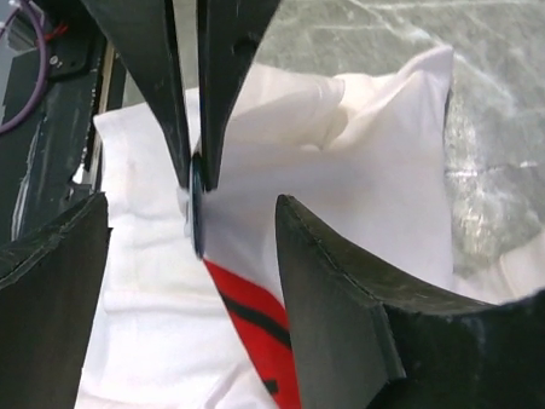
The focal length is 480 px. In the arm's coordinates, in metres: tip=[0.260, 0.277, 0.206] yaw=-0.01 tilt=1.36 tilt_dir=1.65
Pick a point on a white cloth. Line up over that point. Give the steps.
White cloth: at (156, 289)
Spot straight below the gripper: (258, 255)
Gap right in the picture ≈ -0.122 m
Gap up in the picture ≈ 0.016 m (measured in the arm's xy plane; from this camera angle, the point appears below the landing spot)
Picture right, in the arm's axes = (cos(yaw), sin(yaw)) = (cos(-0.01), sin(-0.01)) = (1.000, -0.010)
Picture up, in the arm's axes = (-sin(yaw), cos(yaw)) = (0.010, 1.000)
Move = gap right · picture right + gap up · picture up = -0.122 · (1.000, -0.010) + 0.016 · (0.010, 1.000) = (-0.122, 0.017) m
Goal = tip + move = (0.260, 0.277) + (-0.122, 0.017) = (0.138, 0.294) m
Distance to move = √((-0.122)² + 0.017²) = 0.123 m
Lined up already (within 0.02 m)? 0.123 ≥ 0.02, so no
